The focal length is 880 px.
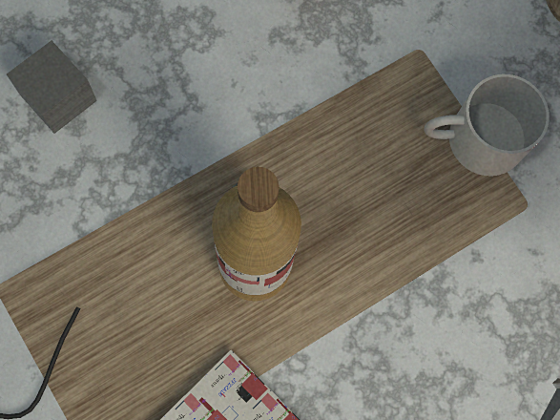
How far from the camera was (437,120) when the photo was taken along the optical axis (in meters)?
0.906

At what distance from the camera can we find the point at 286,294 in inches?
36.26

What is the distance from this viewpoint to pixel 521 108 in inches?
37.47

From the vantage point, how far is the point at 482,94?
94.6 cm

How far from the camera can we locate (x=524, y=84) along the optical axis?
91.0 cm

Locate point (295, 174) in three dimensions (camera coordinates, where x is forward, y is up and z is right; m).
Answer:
(0.954, 0.039, 0.017)

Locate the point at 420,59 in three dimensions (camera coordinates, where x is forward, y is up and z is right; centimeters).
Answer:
(99.4, 17.1, 16.0)

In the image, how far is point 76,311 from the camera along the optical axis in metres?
0.905

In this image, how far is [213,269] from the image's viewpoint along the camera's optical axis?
92.5 centimetres

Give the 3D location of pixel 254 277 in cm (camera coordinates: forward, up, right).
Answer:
(78.2, -6.0, -2.3)

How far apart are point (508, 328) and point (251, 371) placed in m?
0.276

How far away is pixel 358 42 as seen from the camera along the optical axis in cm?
100.0

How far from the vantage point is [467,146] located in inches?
36.21
